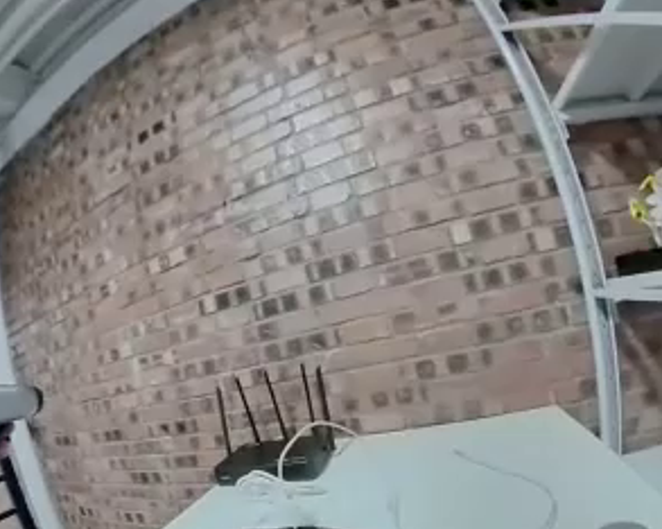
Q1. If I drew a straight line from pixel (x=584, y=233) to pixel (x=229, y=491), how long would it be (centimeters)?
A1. approx 94.8 centimeters

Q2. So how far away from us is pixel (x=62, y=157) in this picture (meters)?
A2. 1.246 meters or so.

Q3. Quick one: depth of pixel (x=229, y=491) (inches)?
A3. Estimated at 22.8 inches.

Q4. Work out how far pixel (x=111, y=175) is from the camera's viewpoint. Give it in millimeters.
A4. Approximately 1136 millimeters.

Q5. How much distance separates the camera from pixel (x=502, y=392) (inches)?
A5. Maybe 28.7 inches.

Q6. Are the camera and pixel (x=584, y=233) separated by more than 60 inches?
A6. No.

